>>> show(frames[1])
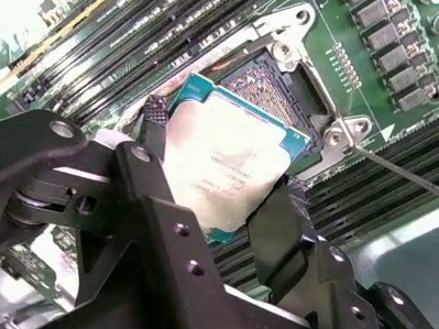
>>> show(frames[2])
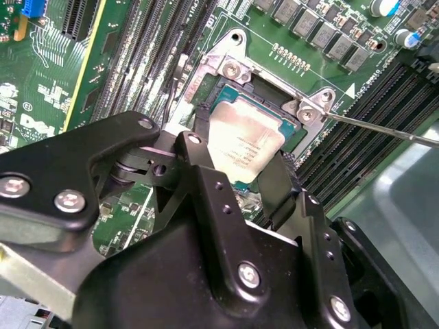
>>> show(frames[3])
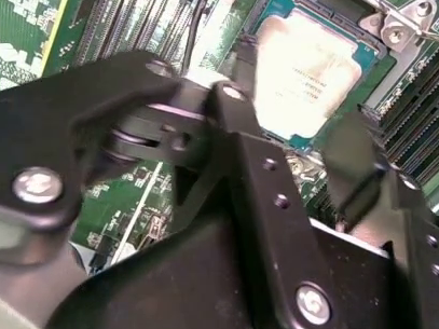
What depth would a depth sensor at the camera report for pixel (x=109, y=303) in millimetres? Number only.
59

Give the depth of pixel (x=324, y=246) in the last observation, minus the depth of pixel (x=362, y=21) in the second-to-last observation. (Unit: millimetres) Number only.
-39

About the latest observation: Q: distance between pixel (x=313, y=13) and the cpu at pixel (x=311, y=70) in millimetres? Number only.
21

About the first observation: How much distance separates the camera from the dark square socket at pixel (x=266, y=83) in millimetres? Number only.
183

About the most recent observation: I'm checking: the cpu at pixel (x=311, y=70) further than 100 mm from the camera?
Yep.

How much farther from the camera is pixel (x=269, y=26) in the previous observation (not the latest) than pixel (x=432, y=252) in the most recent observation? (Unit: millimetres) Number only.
38

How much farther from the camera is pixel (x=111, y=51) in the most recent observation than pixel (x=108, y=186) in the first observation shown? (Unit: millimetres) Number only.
64

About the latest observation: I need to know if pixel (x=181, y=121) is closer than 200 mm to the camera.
Yep.

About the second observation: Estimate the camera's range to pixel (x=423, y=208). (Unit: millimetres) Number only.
139

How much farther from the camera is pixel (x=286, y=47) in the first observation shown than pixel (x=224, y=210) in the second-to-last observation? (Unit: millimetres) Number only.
98

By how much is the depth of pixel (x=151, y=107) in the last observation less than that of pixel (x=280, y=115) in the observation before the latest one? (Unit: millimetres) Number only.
43

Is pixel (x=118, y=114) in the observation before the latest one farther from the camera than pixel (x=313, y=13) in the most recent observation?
Nope.

